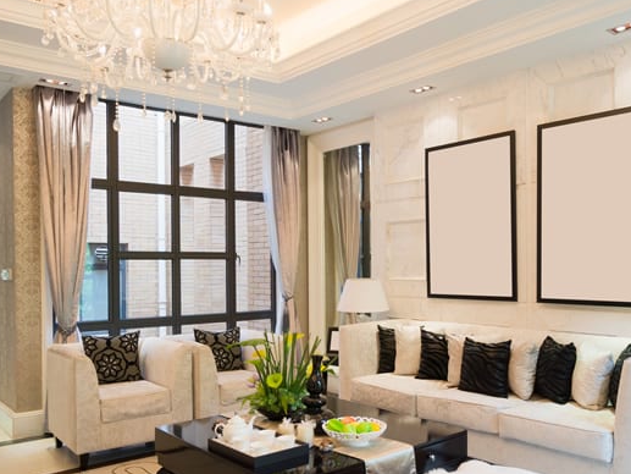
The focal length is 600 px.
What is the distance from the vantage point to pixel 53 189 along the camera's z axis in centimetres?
503

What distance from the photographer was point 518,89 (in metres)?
4.59

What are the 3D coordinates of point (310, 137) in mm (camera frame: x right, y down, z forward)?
(-43, -1110, 6871)

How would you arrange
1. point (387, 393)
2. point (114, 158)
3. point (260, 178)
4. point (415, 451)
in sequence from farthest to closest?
point (260, 178) → point (114, 158) → point (387, 393) → point (415, 451)

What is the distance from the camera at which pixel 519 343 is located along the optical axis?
13.2ft

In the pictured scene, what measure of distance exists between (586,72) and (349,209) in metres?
2.91

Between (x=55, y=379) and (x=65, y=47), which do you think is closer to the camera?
(x=65, y=47)

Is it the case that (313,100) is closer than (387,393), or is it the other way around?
(387,393)

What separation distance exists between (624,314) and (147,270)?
4.08 meters

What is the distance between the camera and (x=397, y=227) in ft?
18.4

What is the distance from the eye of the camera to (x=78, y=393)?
4.04 m

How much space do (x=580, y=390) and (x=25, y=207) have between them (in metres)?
4.39

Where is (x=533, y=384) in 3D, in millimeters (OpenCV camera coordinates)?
(1462, 983, 3882)

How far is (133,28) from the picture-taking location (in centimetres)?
327

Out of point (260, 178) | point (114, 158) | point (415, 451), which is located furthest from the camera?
point (260, 178)

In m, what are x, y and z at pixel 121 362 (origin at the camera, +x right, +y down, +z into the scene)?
(-1.49, 0.97, 4.69)

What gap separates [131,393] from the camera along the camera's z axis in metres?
4.30

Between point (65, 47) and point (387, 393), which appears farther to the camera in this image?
point (387, 393)

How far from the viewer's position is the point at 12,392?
501 cm

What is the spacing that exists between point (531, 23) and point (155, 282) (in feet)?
12.8

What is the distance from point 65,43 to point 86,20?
356 millimetres

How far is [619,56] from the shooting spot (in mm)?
3977

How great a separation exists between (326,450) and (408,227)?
9.95ft
